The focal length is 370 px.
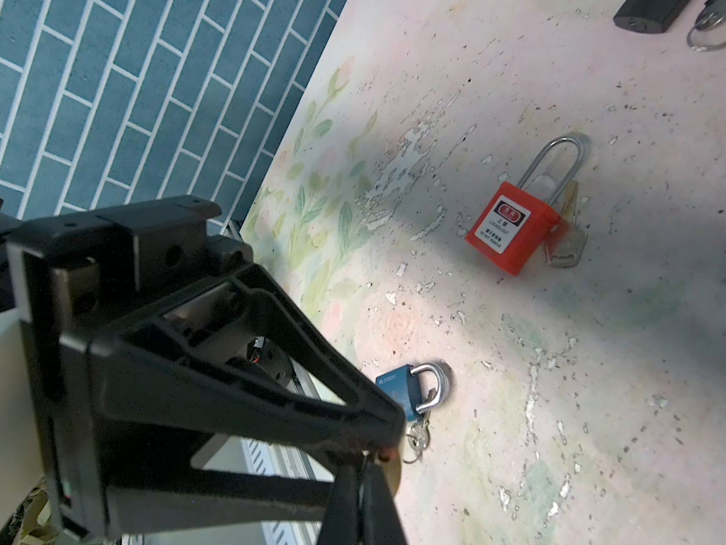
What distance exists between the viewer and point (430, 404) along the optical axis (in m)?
0.262

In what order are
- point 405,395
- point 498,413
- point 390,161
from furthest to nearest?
point 390,161 > point 405,395 > point 498,413

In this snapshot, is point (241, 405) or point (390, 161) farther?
point (390, 161)

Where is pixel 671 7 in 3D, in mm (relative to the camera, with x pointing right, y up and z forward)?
(174, 141, 215)

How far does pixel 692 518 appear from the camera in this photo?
0.531 ft

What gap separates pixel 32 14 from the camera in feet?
1.579

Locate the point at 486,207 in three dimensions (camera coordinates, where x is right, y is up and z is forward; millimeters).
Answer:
(85, 42, 260)

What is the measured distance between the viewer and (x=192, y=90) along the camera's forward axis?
1.974 feet

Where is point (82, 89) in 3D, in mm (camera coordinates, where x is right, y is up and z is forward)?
(-408, 249, 538)

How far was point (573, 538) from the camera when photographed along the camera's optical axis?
191 millimetres

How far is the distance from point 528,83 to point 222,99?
518mm

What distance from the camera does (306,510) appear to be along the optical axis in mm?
105

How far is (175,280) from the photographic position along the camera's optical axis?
11.8 cm

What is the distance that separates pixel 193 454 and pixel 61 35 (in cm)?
63.6

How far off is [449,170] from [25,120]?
60.2 cm

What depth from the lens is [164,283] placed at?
114 millimetres

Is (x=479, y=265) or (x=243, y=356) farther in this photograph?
(x=479, y=265)

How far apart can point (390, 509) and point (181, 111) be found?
67.7 centimetres

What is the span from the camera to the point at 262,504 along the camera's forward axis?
10.5 cm

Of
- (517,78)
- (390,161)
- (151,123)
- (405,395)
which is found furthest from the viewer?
(151,123)

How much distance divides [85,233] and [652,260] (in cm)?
24.5

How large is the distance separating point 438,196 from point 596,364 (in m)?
0.172

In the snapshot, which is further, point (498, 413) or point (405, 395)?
point (405, 395)
